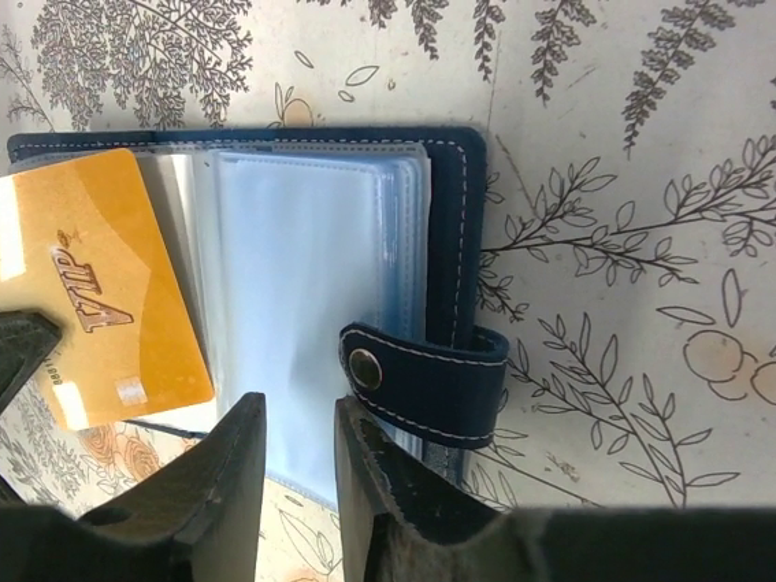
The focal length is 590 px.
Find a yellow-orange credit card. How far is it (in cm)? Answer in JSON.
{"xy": [56, 229], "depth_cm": 16.5}
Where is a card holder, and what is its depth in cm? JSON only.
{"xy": [452, 425], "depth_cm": 12.2}
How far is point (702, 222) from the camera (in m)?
0.099
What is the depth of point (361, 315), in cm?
13.7
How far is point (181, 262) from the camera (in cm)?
17.6
